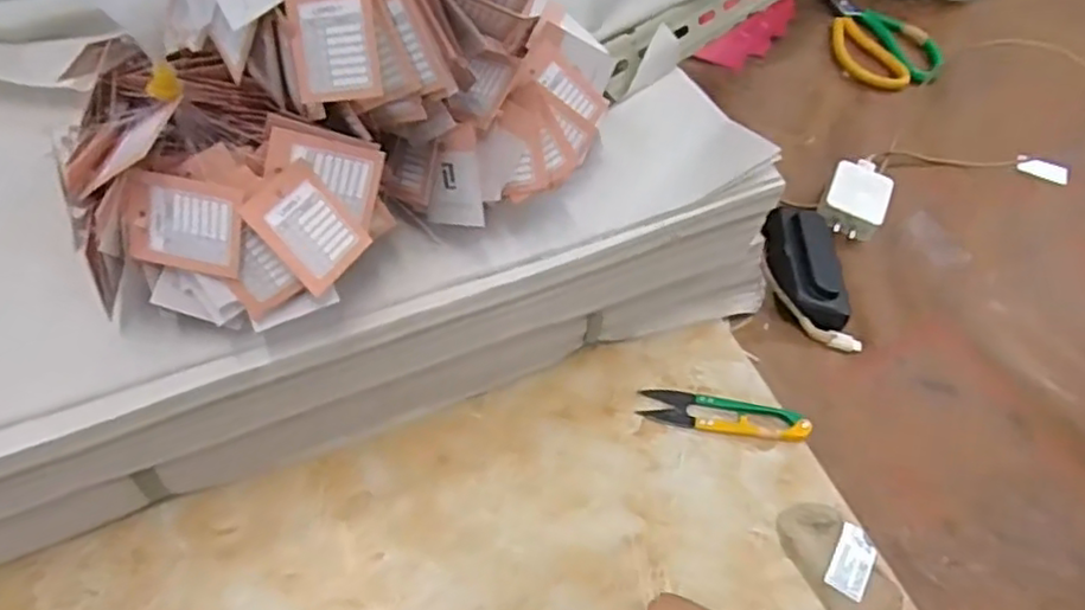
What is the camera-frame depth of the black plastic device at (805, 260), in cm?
54.1
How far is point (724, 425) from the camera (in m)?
0.454
